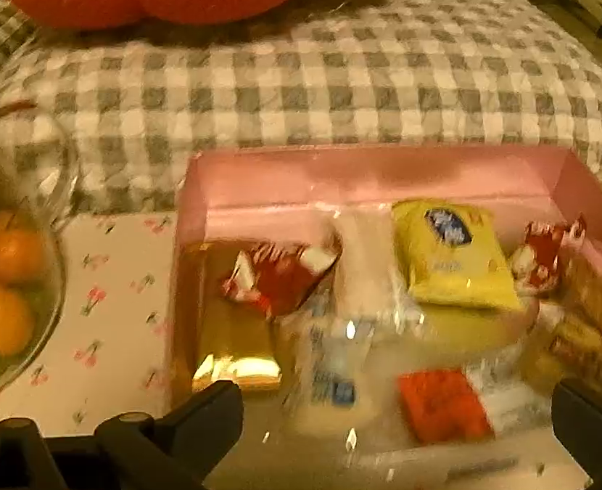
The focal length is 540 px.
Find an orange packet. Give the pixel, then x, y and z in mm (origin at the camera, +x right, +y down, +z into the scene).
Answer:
(444, 406), at (62, 72, 225)

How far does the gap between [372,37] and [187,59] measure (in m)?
0.14

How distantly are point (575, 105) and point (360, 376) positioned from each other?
0.931 feet

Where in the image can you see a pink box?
[379, 171]

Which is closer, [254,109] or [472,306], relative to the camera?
[472,306]

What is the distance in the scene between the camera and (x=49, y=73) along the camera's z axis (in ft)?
1.10

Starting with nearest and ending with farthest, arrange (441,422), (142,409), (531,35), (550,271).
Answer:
(441,422) → (142,409) → (550,271) → (531,35)

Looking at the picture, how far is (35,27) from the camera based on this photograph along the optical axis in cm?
52.2

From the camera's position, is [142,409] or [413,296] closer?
[142,409]

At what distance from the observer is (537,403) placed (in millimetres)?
223

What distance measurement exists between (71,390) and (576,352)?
0.25 metres

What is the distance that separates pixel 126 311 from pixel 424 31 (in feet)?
0.95

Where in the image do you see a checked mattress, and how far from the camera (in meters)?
(364, 80), 0.347 meters

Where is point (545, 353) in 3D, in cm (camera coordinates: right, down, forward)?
(11.1, 5.0, 22.4)

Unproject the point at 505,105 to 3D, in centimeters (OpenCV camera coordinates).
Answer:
(14.2, -10.0, 35.2)

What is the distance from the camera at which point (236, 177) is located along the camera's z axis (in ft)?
1.07

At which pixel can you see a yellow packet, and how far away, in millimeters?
[452, 262], 272 millimeters

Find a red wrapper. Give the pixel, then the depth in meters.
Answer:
(278, 273), 0.250 meters

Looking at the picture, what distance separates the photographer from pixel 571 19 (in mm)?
1596

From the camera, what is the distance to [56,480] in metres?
0.07

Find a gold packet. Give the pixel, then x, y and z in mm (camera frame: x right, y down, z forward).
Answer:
[238,355], at (-31, 52, 254)

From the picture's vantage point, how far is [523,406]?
0.22 metres

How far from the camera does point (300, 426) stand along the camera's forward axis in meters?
0.19
